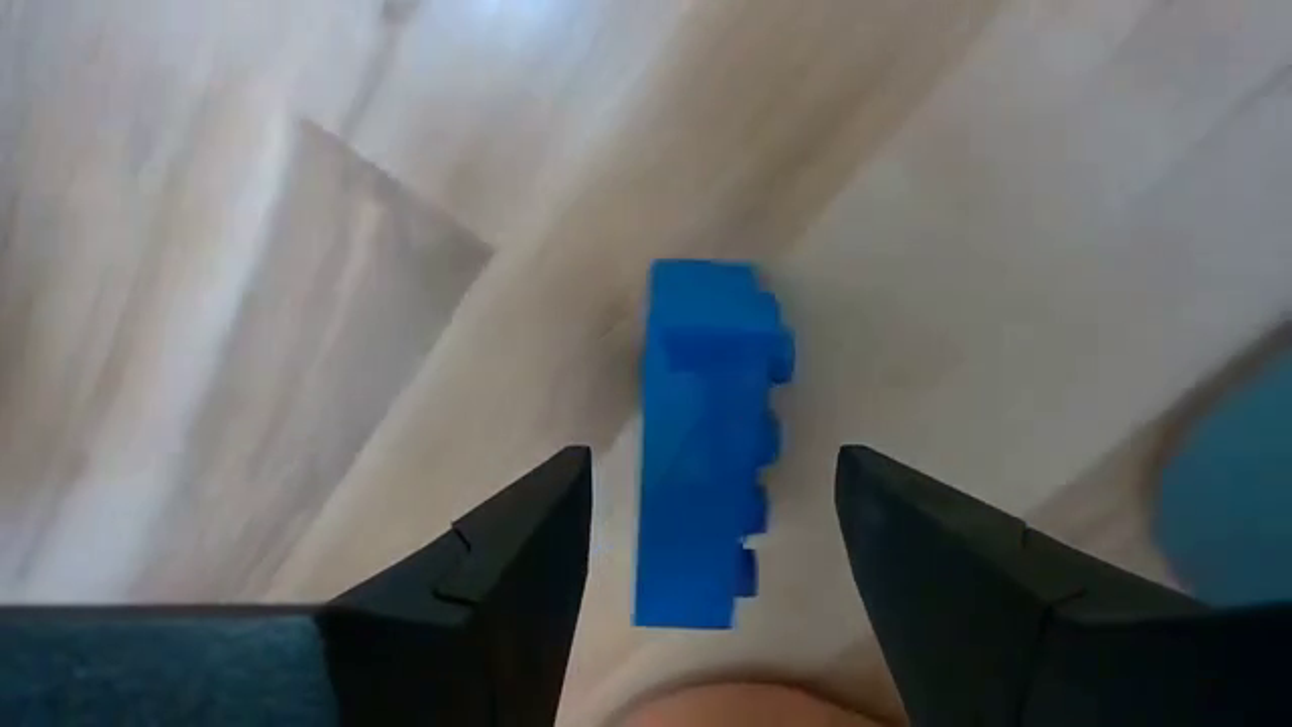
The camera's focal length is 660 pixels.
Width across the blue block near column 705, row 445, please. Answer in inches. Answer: 0.9 inches
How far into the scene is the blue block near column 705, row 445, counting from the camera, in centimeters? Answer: 10.4 centimeters
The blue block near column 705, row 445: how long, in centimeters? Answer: 6.6 centimeters
